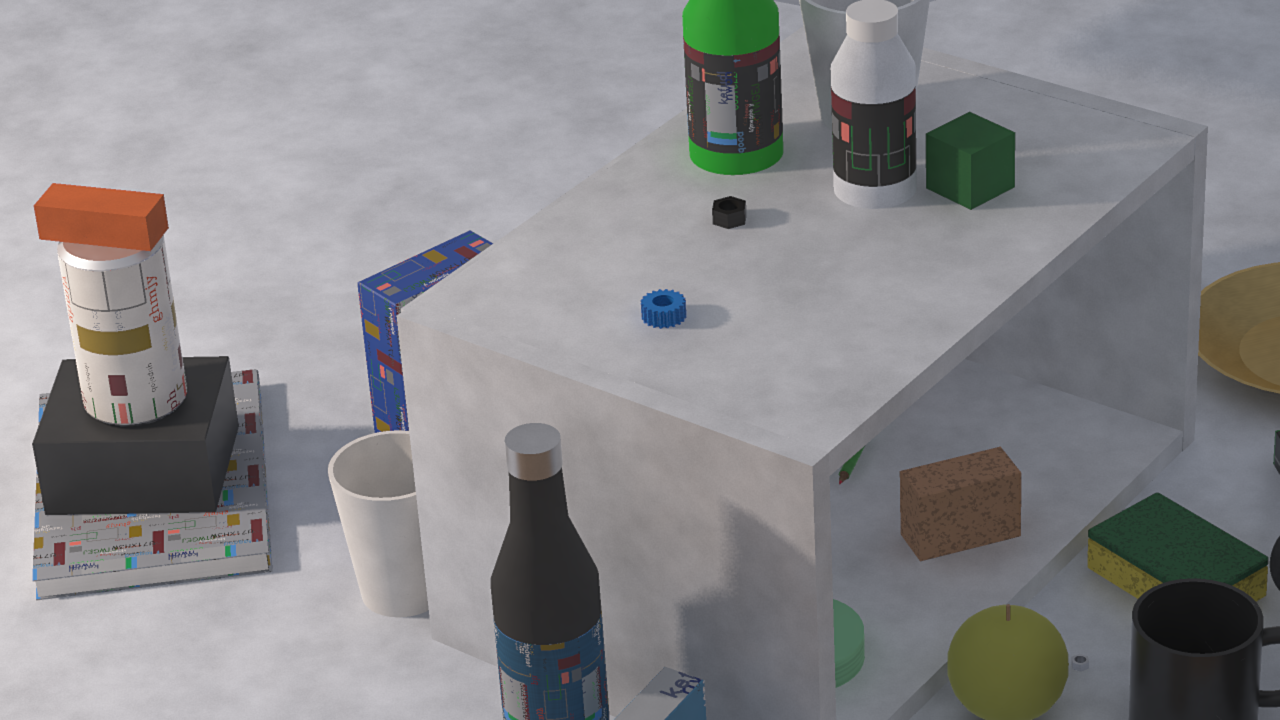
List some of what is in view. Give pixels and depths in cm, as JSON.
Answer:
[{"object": "nut", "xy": [729, 212], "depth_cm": 196.1}, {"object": "bottle", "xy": [873, 110], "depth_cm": 194.0}]

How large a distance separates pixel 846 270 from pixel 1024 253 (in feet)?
0.339

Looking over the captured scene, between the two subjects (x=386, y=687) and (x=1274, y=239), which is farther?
(x=1274, y=239)

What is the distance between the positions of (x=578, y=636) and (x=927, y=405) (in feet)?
1.428

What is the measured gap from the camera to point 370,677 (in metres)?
1.997

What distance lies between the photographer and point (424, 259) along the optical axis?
207.8 cm

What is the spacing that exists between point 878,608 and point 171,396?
1.539 ft

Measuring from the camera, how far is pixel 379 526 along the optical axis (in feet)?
6.559

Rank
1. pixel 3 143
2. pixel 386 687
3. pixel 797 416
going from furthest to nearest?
pixel 3 143, pixel 386 687, pixel 797 416

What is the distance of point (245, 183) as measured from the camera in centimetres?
251.5

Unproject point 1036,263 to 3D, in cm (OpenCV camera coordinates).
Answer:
(22.7, -5.5, 191.3)

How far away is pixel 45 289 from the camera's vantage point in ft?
7.873

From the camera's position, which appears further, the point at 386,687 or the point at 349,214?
the point at 349,214

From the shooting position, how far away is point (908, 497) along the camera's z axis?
6.669 feet

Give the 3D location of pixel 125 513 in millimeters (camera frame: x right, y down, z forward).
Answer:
(-328, 98, 2127)

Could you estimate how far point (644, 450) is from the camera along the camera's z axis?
182.7 cm

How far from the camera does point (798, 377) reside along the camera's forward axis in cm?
182.6

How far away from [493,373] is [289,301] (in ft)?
1.717
